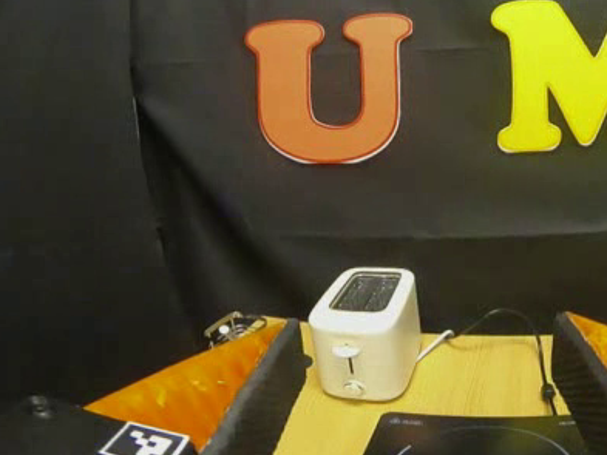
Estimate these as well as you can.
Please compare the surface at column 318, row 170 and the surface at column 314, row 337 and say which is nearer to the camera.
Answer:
the surface at column 314, row 337
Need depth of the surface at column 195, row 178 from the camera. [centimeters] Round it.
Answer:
94 centimeters
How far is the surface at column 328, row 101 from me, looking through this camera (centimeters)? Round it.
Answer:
82 centimeters
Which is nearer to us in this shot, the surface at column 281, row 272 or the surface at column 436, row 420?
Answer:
the surface at column 436, row 420
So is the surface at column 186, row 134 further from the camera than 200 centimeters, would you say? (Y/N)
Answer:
N
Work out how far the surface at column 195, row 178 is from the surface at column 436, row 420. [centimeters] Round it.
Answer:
64 centimeters
